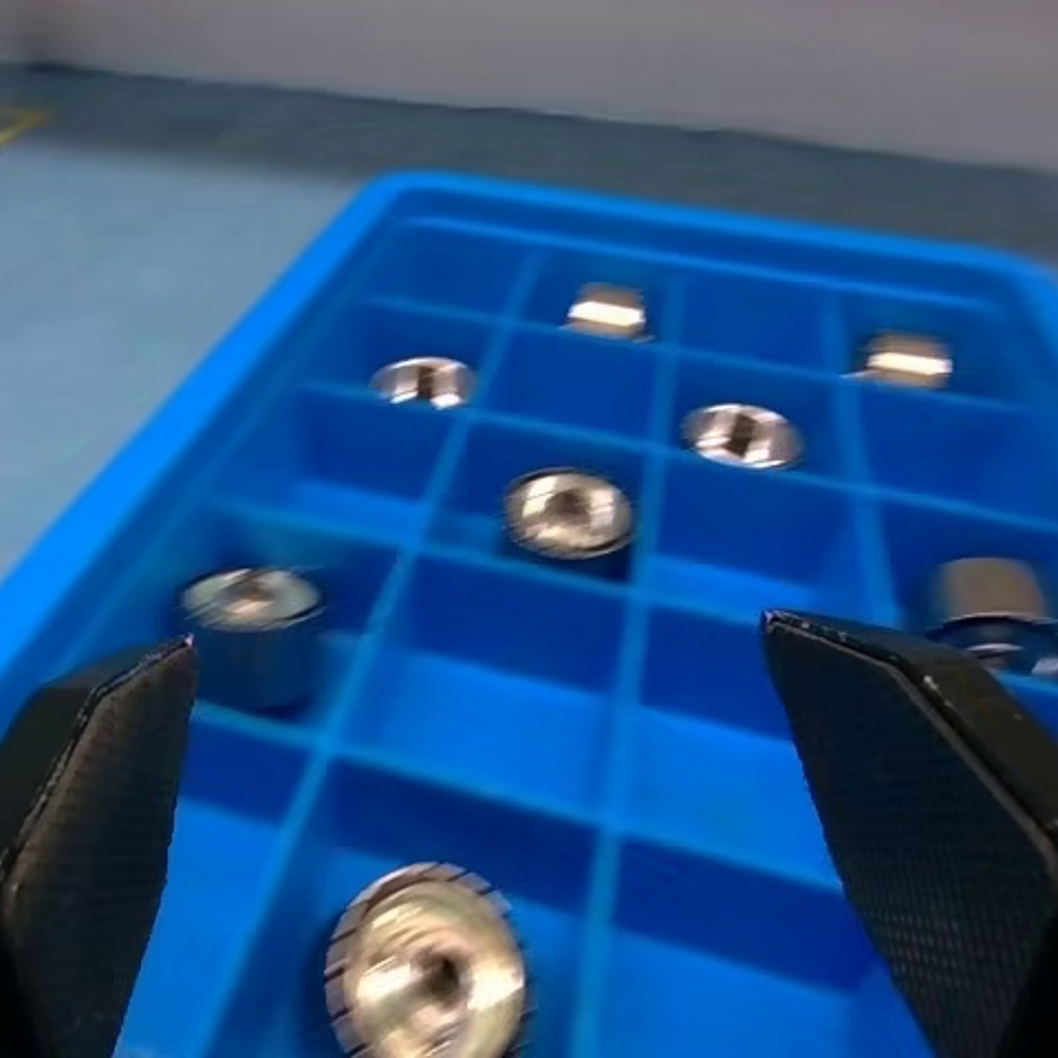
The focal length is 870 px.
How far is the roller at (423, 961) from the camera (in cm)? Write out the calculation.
Real size ≈ 3.3 cm
Edges: (327, 961), (523, 961)
Size in the image = 523 - 327 = 196 px
Depth = focal length * real size / size in the image = 870 * 3.3 / 196 = 14.6 cm
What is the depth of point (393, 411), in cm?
24.0
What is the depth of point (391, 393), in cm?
26.7
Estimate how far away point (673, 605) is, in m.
0.191
